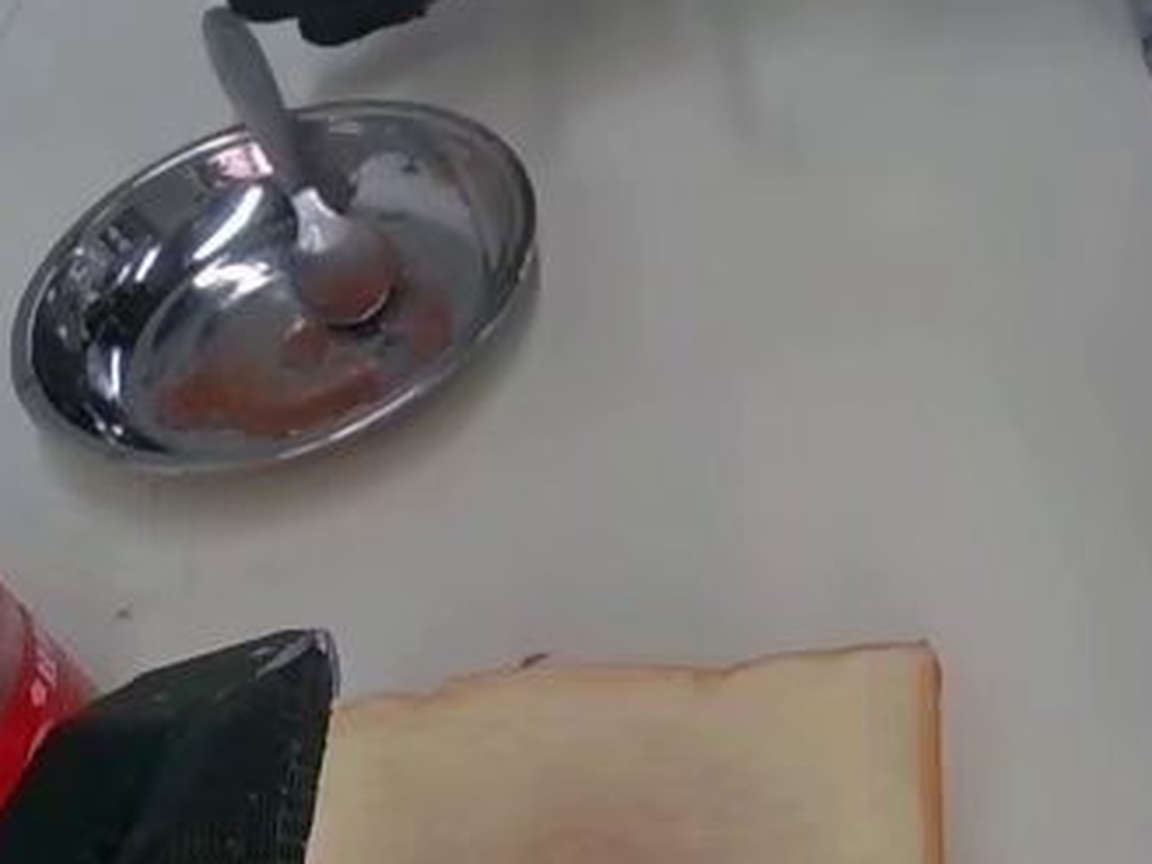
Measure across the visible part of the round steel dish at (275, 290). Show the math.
Physical size ≈ 13.9 cm
Endpoints: (16, 377), (534, 204)
Apparent size = √((534 − 16)² + (377 − 204)²) = 546 px
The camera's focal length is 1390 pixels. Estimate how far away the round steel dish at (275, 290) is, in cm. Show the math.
Distance from the camera = focal length × physical size ÷ apparent size = 1390 × 13.9 ÷ 546 = 35.4 cm
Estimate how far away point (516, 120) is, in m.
0.413
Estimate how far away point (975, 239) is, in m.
0.350
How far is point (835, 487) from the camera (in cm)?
30.6
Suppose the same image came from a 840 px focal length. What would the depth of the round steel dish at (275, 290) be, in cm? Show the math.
Distance from the camera = focal length × physical size ÷ apparent size = 840 × 13.9 ÷ 546 = 21.4 cm
